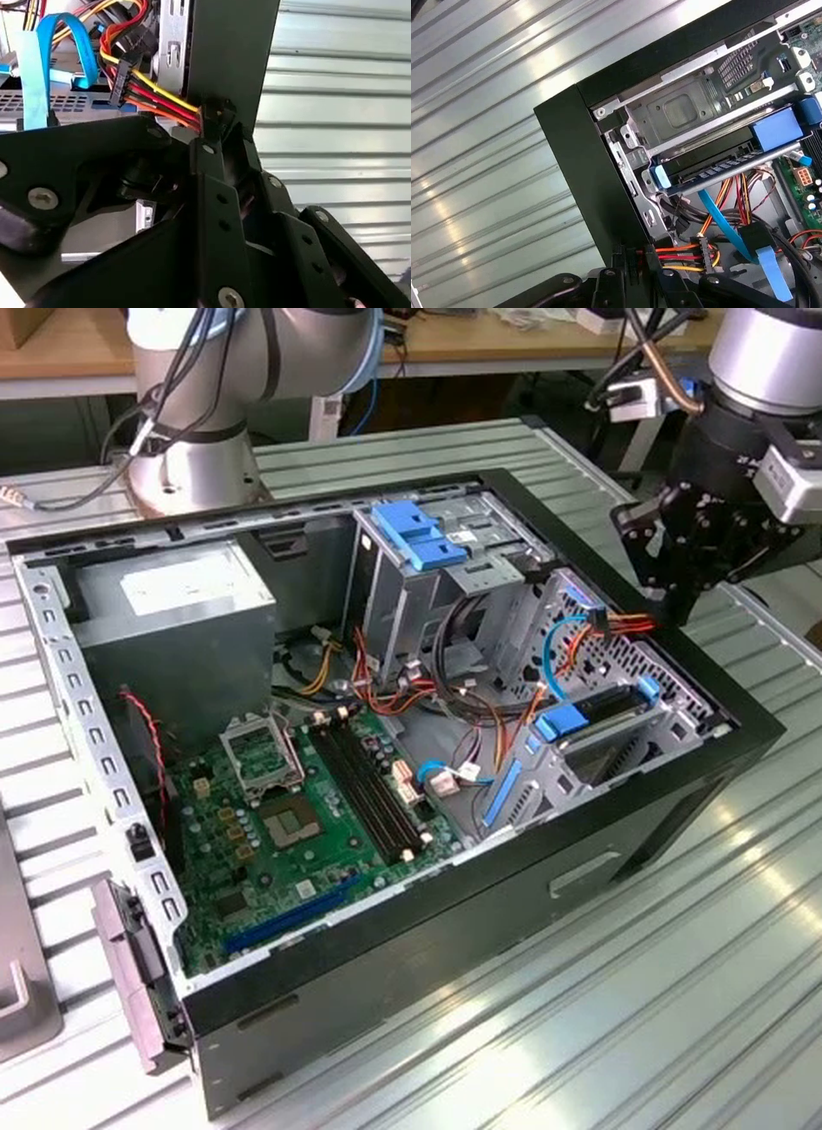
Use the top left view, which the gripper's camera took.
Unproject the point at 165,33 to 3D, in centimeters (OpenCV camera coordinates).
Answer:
(-1.7, -5.1, 14.5)

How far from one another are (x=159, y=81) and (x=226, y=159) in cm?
4.7

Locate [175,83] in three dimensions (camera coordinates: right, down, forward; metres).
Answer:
(-0.014, -0.032, 0.157)

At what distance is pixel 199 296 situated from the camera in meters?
0.063

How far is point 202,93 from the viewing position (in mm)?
157

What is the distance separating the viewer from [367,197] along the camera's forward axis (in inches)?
18.36

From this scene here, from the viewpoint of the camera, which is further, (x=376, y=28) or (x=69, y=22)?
(x=376, y=28)

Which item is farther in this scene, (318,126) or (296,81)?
(318,126)

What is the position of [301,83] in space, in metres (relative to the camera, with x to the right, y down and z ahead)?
(0.099, -0.073, 0.359)

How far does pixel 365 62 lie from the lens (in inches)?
14.09

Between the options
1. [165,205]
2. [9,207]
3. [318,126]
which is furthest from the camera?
[318,126]

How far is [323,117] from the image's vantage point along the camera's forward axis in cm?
38.6

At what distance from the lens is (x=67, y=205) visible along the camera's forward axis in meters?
0.071

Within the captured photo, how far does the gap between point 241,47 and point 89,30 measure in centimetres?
19.1

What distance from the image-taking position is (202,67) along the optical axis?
0.151 meters

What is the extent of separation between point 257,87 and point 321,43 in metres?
0.214

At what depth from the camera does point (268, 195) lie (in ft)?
0.393

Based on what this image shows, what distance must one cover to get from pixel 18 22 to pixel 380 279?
11.96 inches

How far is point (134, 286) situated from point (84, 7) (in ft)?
0.671

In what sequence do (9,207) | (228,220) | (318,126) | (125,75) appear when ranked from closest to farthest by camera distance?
1. (9,207)
2. (228,220)
3. (125,75)
4. (318,126)

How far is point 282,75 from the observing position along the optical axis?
13.81 inches

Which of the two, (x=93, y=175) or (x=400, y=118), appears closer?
(x=93, y=175)
